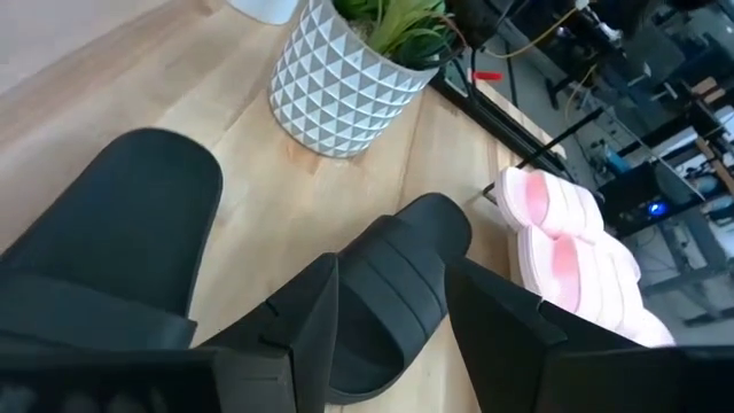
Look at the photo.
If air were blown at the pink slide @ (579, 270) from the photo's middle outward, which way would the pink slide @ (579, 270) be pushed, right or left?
right
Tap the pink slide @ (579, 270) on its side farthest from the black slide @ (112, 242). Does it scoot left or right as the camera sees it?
left
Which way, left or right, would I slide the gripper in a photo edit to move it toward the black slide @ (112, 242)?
left
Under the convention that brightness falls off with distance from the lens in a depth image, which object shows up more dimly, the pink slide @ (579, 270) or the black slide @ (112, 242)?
the pink slide
